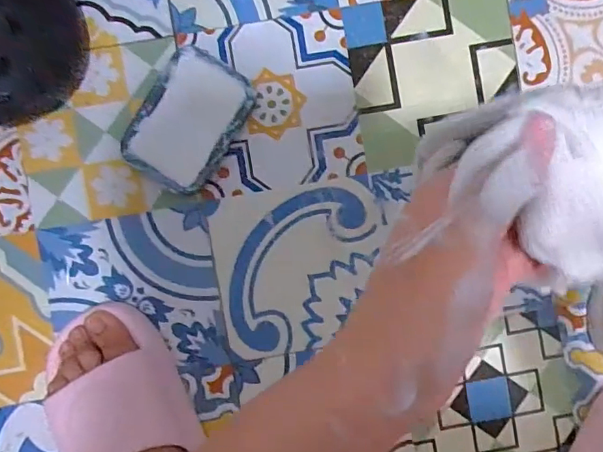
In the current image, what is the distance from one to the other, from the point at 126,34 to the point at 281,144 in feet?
0.555

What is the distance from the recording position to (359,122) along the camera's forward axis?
45.3 cm

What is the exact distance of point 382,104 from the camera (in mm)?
454

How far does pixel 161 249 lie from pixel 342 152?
0.605 ft

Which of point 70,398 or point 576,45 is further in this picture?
point 576,45

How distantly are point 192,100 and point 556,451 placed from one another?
1.499 feet

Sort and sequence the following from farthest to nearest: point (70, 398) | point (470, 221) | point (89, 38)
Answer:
point (89, 38), point (70, 398), point (470, 221)

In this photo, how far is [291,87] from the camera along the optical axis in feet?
1.484

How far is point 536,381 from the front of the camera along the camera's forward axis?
18.11 inches

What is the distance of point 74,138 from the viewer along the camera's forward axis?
440mm

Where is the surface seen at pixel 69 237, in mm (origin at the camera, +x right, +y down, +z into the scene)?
(-207, 10, 447)

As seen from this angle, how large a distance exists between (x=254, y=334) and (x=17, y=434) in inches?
8.99

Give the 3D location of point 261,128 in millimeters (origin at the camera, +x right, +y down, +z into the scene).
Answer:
(-36, -87, 450)

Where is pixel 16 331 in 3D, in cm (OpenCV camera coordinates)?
(-25.2, 9.3, 44.4)

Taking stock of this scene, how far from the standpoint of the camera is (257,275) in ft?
1.492

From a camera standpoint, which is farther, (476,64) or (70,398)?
(476,64)

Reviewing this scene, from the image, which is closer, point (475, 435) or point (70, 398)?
point (70, 398)

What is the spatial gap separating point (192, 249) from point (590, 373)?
15.16 inches

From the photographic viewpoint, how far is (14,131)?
0.435m

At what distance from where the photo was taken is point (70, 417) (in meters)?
0.396

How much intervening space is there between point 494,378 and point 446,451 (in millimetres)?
81

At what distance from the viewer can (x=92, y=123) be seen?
0.440m

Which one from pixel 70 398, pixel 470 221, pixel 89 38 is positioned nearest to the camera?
pixel 470 221
